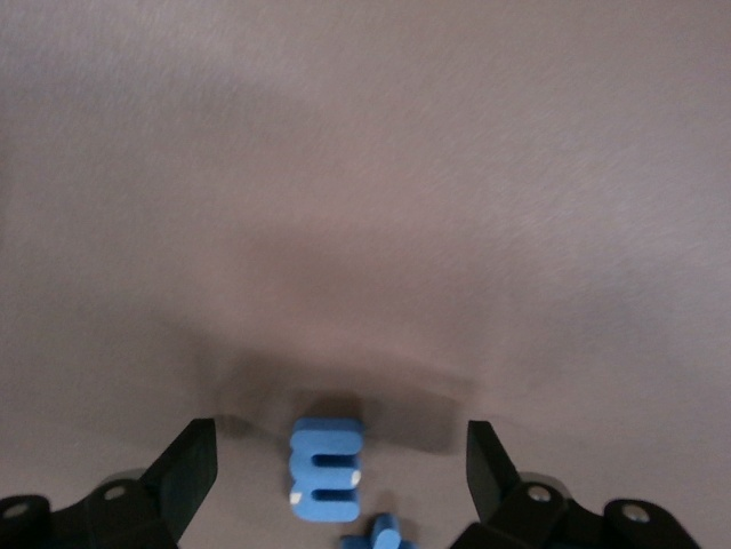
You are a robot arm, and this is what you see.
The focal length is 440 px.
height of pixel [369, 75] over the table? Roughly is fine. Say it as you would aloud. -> Zero centimetres
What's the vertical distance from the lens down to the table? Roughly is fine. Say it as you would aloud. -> Fourteen centimetres
